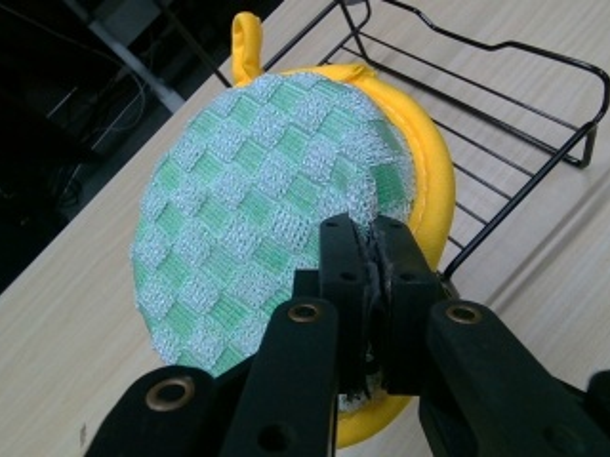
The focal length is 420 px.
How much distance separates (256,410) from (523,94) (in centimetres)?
28.9

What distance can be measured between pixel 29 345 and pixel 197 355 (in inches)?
13.93

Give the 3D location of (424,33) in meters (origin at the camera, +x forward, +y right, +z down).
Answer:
(0.336, 0.099, -0.161)

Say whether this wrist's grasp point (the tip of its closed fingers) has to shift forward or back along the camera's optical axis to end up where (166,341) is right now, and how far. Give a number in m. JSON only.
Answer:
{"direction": "forward", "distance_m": 0.023}

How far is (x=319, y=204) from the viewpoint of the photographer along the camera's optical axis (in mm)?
116

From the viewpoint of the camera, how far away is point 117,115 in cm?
185.1

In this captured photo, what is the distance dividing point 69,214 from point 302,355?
1.863 metres

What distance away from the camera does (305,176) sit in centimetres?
12.2

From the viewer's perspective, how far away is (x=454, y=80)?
30.0 centimetres

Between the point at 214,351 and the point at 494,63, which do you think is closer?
the point at 214,351

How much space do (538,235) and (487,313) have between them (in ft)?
0.609

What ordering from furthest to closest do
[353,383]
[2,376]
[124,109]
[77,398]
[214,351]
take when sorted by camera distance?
[124,109] → [2,376] → [77,398] → [214,351] → [353,383]

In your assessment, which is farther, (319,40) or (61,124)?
(61,124)

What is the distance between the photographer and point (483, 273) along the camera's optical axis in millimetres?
232

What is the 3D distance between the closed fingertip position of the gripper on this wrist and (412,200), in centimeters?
2.4

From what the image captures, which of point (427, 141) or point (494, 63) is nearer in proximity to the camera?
point (427, 141)

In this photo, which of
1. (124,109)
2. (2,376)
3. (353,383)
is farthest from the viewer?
(124,109)

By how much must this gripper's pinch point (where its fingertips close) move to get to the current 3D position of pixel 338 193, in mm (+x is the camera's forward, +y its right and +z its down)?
(0, -6, -17)

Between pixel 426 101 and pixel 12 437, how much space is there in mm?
428

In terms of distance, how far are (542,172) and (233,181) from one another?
0.490 ft

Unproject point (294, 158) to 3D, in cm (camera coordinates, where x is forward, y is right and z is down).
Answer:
(12.7, -0.3, -2.1)

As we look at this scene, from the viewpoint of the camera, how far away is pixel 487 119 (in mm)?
270

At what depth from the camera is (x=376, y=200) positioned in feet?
0.362

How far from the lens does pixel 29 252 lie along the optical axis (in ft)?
4.662

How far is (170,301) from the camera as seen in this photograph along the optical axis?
13.9cm

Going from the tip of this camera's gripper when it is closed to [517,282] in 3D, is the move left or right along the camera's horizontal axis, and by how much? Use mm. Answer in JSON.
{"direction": "right", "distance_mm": 101}

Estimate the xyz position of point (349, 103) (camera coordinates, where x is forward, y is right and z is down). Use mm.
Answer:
(122, 13, -37)
